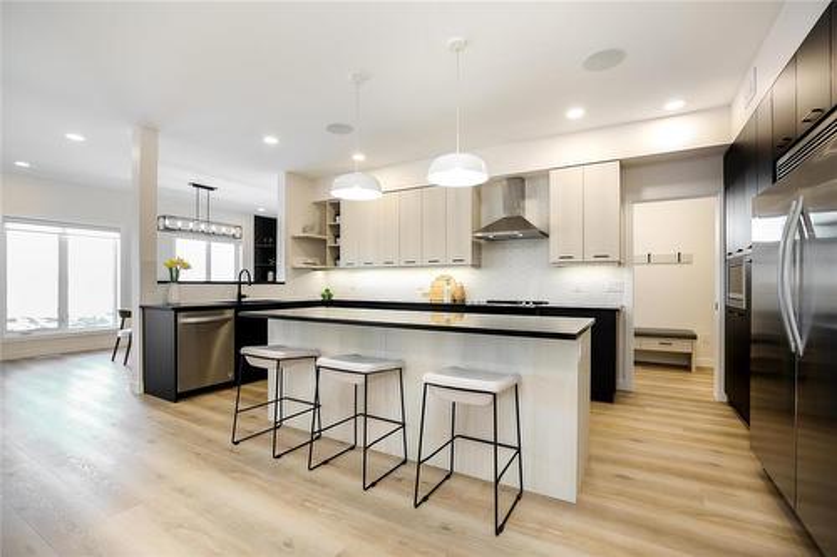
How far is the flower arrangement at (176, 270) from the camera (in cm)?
426.6
